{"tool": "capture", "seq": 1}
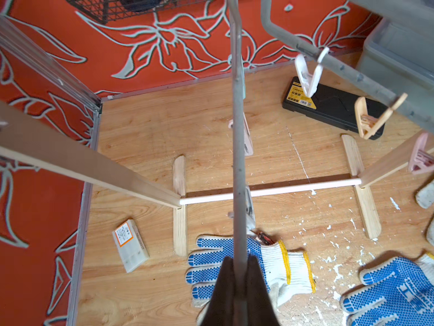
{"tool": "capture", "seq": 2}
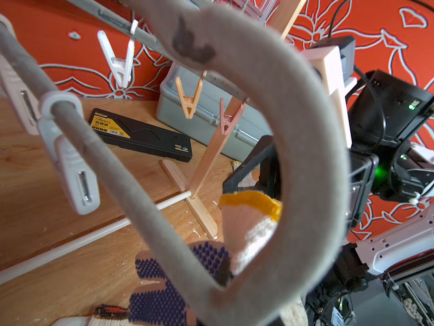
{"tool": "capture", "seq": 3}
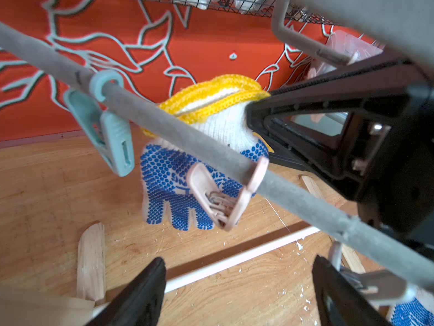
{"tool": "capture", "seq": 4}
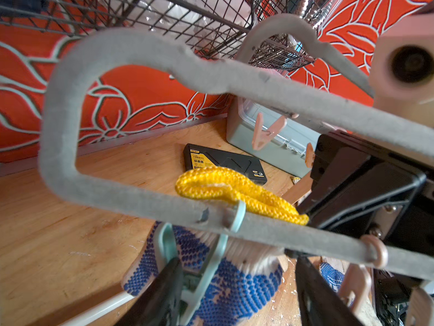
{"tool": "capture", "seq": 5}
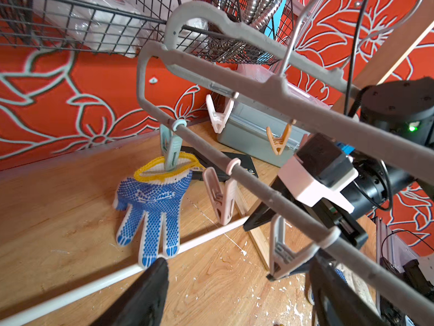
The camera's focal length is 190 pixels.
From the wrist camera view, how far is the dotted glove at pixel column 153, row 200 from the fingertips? 229 millimeters
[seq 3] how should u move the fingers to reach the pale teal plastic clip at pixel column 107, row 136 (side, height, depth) 66 millimeters left; 55 millimeters up; 27 millimeters forward
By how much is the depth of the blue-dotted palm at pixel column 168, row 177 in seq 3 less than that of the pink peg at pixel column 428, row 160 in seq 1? 74 millimeters
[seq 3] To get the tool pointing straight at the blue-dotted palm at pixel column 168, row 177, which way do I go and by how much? 50 millimeters left; 17 millimeters up
